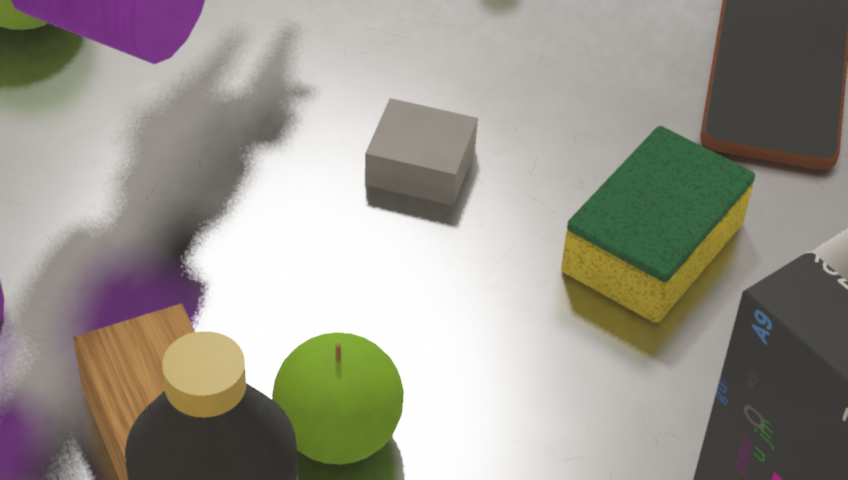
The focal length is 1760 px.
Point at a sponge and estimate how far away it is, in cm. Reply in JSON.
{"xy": [657, 223], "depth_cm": 88.5}
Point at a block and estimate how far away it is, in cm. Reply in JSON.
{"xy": [420, 151], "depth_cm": 93.3}
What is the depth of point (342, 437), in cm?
79.0
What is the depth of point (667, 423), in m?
0.848
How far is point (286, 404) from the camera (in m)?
0.795
